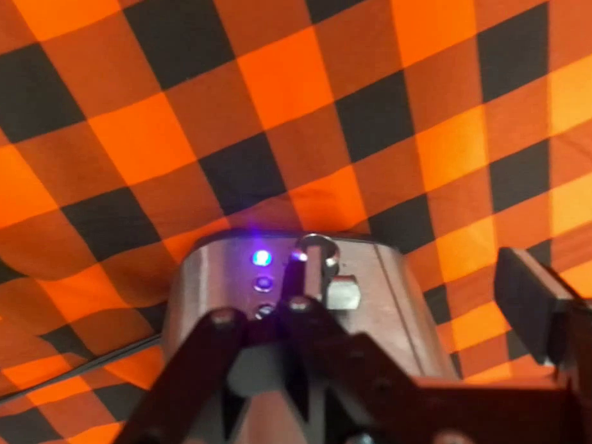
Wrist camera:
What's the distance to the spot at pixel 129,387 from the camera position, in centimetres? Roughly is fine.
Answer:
35 centimetres
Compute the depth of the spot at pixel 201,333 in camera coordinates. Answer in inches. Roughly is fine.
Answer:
4 inches
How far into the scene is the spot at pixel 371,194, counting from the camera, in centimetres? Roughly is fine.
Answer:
28 centimetres
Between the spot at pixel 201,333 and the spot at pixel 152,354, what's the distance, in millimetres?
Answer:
239 millimetres
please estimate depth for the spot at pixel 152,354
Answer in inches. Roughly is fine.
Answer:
13 inches
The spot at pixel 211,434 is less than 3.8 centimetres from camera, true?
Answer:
No
